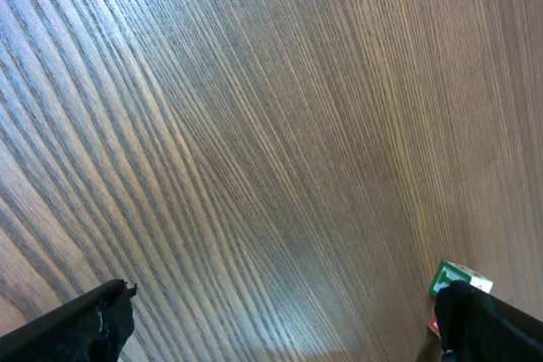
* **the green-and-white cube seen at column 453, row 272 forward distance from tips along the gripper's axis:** 5.4 in.
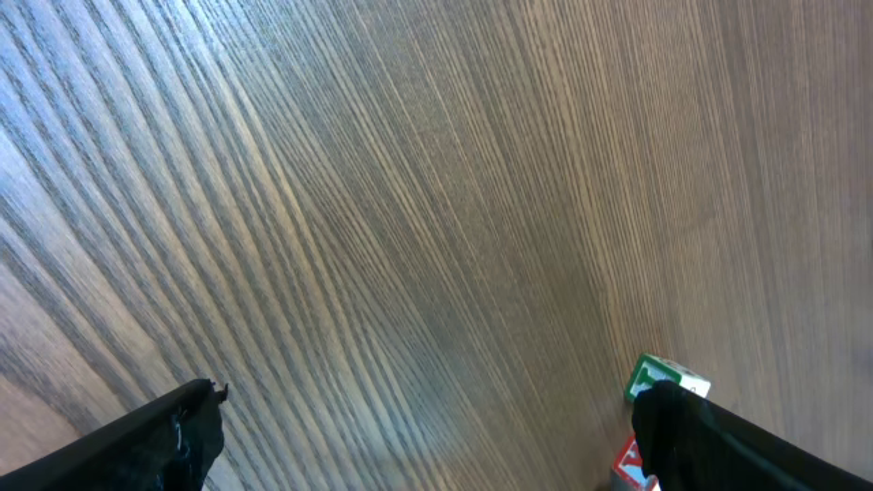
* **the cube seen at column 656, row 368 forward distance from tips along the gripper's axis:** 5.3 in.
